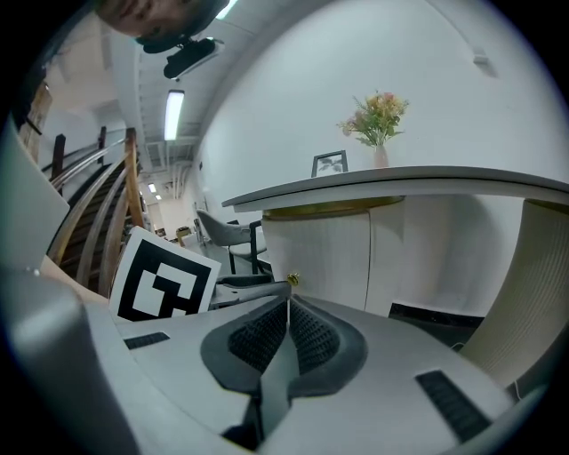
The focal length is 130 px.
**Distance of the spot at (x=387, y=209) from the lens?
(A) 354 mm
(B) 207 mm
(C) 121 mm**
(B)

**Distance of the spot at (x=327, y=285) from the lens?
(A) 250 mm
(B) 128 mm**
(A)

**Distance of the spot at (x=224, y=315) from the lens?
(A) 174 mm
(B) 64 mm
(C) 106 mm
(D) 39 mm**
(B)

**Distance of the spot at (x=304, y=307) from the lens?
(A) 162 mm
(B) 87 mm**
(B)

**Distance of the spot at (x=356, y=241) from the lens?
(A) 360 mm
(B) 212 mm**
(B)

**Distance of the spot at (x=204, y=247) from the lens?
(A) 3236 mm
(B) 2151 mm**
(A)

